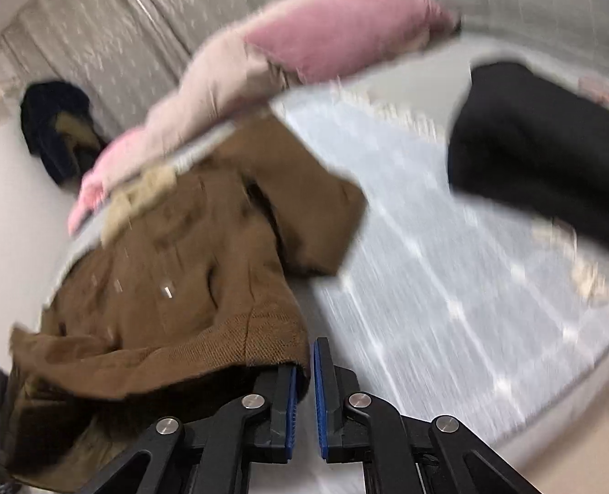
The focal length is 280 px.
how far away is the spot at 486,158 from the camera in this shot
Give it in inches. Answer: About 8.1 inches.
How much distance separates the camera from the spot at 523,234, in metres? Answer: About 0.200 metres.
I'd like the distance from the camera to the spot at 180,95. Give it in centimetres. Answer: About 86.6 centimetres.
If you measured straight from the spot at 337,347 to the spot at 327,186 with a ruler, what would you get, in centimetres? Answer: About 18.7 centimetres.
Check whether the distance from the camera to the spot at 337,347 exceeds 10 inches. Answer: No.
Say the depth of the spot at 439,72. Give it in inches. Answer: About 19.6 inches.
